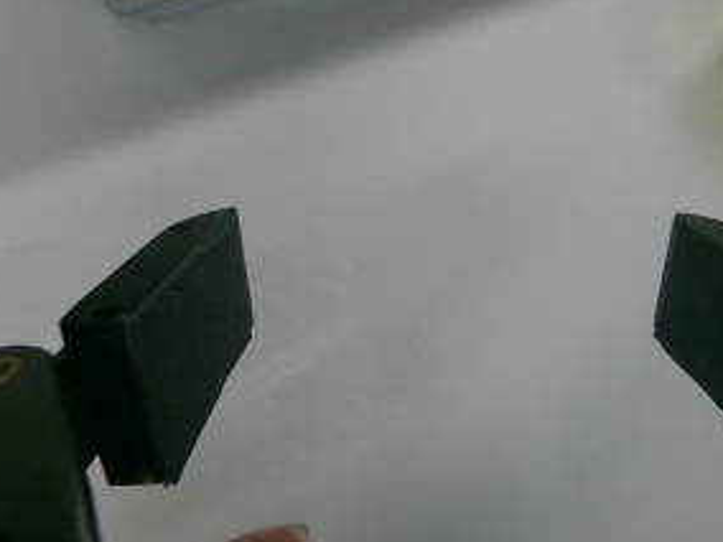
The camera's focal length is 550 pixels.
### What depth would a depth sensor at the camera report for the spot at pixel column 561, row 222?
19.1 centimeters.

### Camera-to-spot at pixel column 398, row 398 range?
About 16.9 centimeters from the camera.

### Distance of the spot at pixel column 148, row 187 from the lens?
It's 18.4 centimeters away.

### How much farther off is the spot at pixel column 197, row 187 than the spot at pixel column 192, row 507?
That's about 2.7 centimeters.

